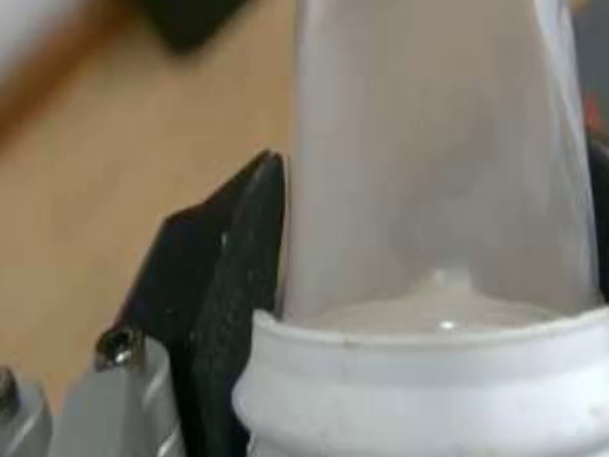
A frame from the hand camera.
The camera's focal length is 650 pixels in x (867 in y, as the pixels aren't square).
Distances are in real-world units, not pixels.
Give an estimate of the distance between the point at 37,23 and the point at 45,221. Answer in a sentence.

I get 9.5 cm.

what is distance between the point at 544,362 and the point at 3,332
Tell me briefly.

Close to 36.7 cm.

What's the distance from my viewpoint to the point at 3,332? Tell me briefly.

Around 38.2 cm.

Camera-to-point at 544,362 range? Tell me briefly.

Around 7.3 cm.

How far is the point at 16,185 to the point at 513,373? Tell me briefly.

Approximately 40.5 cm.

